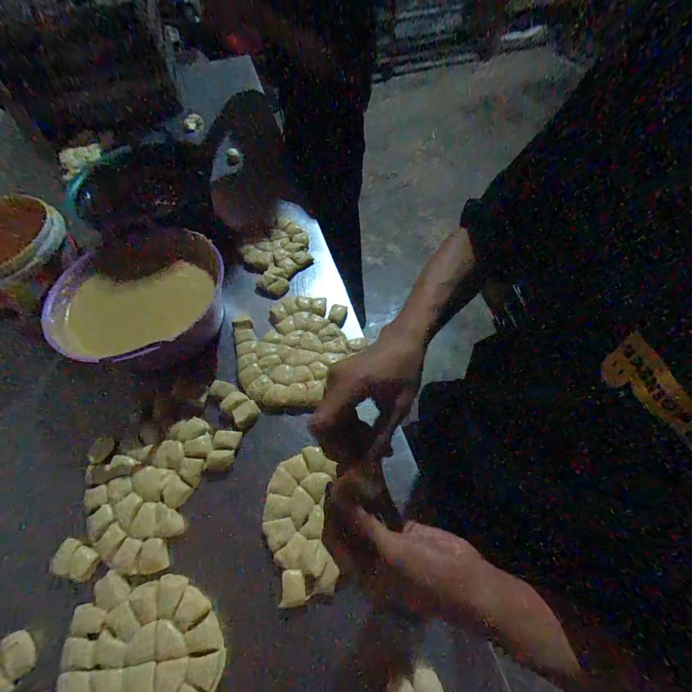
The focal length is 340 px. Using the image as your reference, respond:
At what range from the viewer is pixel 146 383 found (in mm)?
547

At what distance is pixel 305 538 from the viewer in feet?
1.477

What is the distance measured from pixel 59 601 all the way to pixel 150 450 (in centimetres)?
19.5

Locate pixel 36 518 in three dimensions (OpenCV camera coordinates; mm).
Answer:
(-420, 234, 460)

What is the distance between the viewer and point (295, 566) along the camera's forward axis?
435 millimetres

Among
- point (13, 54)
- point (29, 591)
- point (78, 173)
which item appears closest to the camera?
point (13, 54)

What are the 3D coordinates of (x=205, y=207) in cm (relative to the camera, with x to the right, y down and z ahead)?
(-28.5, -28.1, 68.7)

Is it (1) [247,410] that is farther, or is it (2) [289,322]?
(2) [289,322]

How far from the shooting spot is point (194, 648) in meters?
0.399

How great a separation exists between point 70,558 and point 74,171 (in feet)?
1.881

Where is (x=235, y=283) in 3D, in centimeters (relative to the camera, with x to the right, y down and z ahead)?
(-22.0, -12.4, 67.3)

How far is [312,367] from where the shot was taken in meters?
0.585

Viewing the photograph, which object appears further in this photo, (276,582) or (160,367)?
(160,367)

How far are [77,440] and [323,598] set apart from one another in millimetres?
417

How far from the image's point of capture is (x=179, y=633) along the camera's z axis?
1.329 ft

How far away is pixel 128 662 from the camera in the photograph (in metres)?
0.392

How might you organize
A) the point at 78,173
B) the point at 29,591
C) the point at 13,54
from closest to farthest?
the point at 13,54, the point at 29,591, the point at 78,173

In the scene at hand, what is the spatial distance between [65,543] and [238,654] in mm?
278

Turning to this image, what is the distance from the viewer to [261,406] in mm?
553

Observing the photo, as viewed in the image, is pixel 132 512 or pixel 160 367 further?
pixel 160 367

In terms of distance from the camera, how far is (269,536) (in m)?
0.453

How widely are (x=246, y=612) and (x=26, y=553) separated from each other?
0.996 feet

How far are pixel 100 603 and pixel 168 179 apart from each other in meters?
0.642
